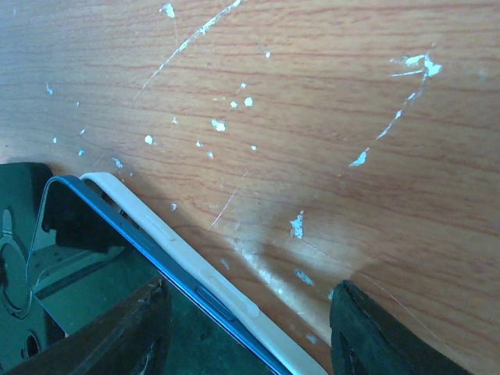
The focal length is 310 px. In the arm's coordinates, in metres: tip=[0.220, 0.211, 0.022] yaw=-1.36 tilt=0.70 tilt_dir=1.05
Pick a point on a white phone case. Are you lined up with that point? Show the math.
White phone case: pixel (278, 343)
Where the gripper would land if lowered straight down: (278, 275)
Offset right in the picture: about 0.004 m
Offset up in the picture: about -0.020 m
Picture right, in the arm's axes = (cos(yaw), sin(yaw)) = (cos(-1.36), sin(-1.36)) = (0.209, -0.978)
Picture up, in the arm's axes = (-sin(yaw), cos(yaw)) = (0.978, 0.209)
Move = offset right * picture right + offset up * picture up = 0.004 * (0.209, -0.978) + (-0.020) * (0.978, 0.209) = (-0.019, -0.008) m
Goal = tip + move = (0.220, 0.211) + (-0.019, -0.008) = (0.201, 0.203) m
Distance to move = sqrt((-0.019)^2 + (-0.008)^2) = 0.021 m
Lined up (within 0.02 m)? 0.021 >= 0.02, so no
